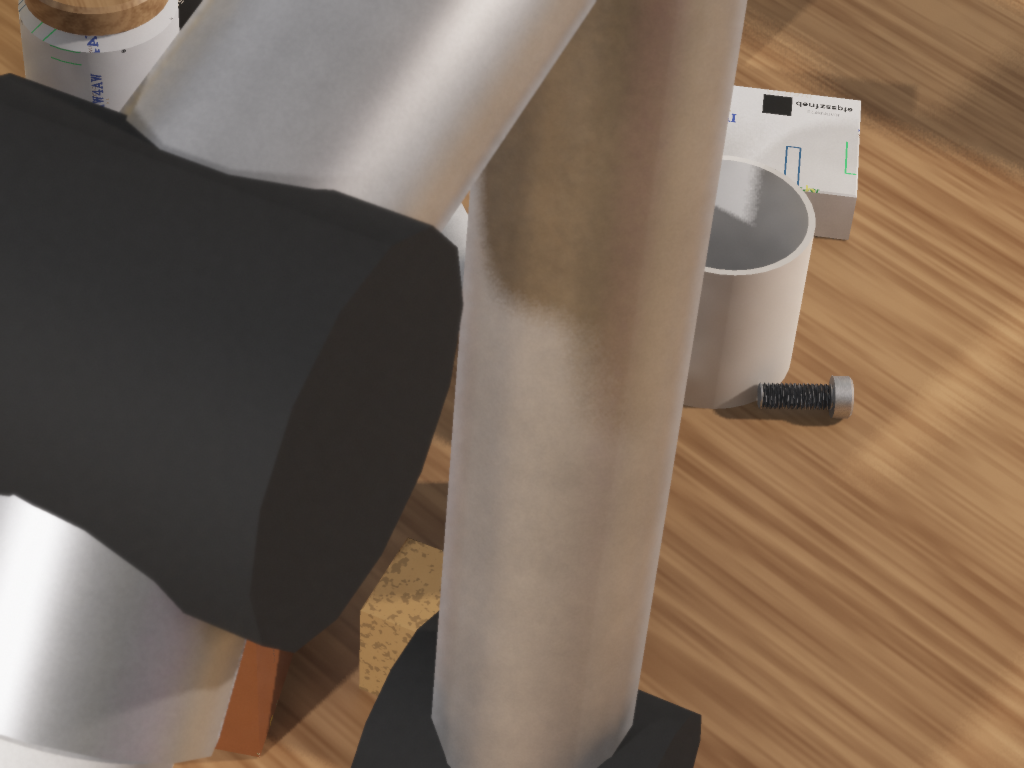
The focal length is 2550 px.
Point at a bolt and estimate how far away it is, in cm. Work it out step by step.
Location: (810, 396)
Endpoints: (757, 397), (853, 397)
Size in pixels = 853 - 757 = 96 px
Actual size ~ 4.1 cm
Distance = focal length * actual size / size in pixels = 2550 * 4.1 / 96 = 108.9 cm
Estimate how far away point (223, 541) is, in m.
0.45
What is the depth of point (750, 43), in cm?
130.2
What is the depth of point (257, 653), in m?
0.93
